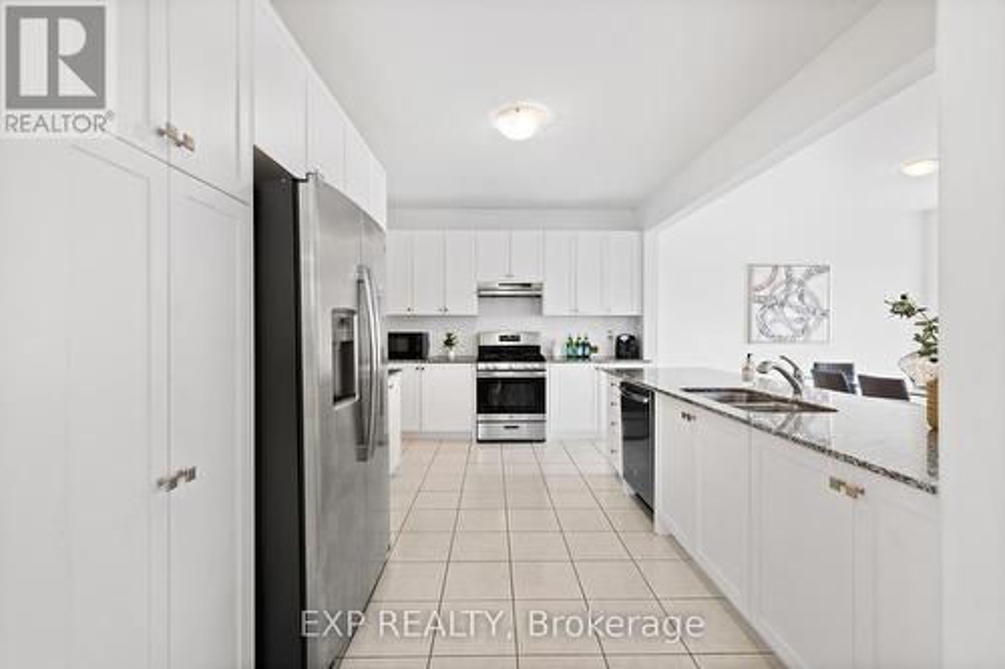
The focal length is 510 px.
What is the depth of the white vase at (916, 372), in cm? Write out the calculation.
Endpoints: (898, 364), (939, 364)
True size ≈ 14.0 cm
Size in the image = 939 - 898 = 41 px
Depth = focal length × true size / size in the image = 510 × 14.0 / 41 = 174.1 cm
